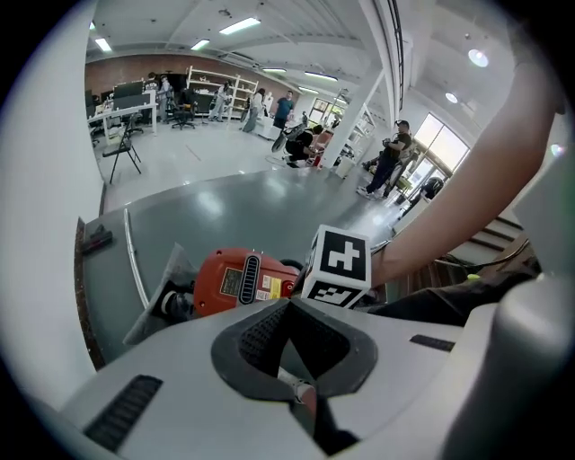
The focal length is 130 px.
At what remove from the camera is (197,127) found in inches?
118.99

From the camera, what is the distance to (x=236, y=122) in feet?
14.997

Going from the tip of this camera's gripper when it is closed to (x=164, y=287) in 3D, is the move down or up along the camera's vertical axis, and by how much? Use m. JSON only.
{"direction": "down", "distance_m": 0.071}

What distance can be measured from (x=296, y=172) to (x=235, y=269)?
6.392 feet

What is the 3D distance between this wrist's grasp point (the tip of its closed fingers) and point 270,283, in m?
0.215

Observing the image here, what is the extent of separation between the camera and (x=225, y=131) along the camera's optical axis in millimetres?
3298

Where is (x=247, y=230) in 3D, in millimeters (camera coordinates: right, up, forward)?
(-278, 14, 922)

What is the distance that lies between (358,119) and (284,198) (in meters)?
2.527

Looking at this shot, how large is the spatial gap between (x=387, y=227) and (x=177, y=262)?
8.520ft

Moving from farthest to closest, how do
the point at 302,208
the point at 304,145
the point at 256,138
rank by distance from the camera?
the point at 256,138 > the point at 304,145 > the point at 302,208

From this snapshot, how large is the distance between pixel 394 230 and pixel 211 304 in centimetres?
271.1

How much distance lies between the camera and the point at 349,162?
2508 mm

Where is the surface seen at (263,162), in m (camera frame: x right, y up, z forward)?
(-0.486, 1.438, 2.574)

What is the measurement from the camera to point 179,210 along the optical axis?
31.61 inches

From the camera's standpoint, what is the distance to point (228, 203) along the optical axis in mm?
1024

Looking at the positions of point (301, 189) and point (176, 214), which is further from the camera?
point (301, 189)

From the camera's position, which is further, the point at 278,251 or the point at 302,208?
the point at 302,208

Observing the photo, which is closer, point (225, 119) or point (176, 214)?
point (176, 214)

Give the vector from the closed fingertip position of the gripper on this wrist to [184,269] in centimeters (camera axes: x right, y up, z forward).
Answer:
(-29.1, -5.0, 20.6)

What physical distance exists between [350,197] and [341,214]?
0.780 meters

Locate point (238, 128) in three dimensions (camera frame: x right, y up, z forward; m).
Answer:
(-1.743, 3.727, 3.994)

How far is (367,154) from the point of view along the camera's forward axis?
5.862m

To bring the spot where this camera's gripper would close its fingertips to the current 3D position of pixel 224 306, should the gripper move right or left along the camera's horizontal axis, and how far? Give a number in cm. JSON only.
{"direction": "left", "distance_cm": 13.6}

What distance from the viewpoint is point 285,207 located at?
125.8 centimetres

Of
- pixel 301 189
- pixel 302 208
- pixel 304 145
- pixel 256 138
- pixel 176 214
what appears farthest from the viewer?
pixel 256 138

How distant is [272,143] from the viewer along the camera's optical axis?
12.302 ft

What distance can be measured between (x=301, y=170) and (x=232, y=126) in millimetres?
4012
